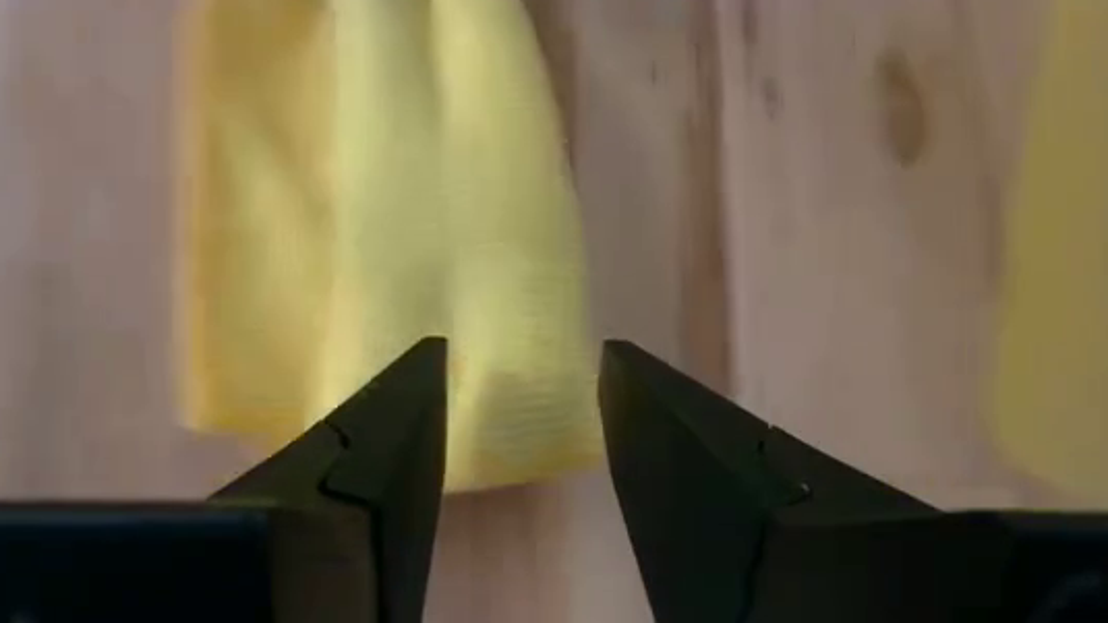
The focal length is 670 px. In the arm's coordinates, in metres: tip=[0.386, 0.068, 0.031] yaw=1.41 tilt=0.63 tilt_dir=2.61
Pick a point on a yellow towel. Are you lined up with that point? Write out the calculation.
Yellow towel: at (1065, 342)
Spot straight below the gripper: (479, 383)
Error right in the image ~ 0.183 m
Error up in the image ~ 0.014 m
Image right, in the arm's axes = (cos(yaw), sin(yaw)) = (cos(1.41), sin(1.41)) = (0.160, 0.987)
Image up, in the arm's axes = (-sin(yaw), cos(yaw)) = (-0.987, 0.160)
Move = error right * image right + error up * image up = 0.183 * (0.160, 0.987) + 0.014 * (-0.987, 0.160) = (0.015, 0.183) m
New position = tip + move = (0.386, 0.068) + (0.015, 0.183) = (0.401, 0.251) m
Length of the move = sqrt(0.015**2 + 0.183**2) = 0.184 m
Lined up (within 0.02 m)? 0.184 >= 0.02, so no
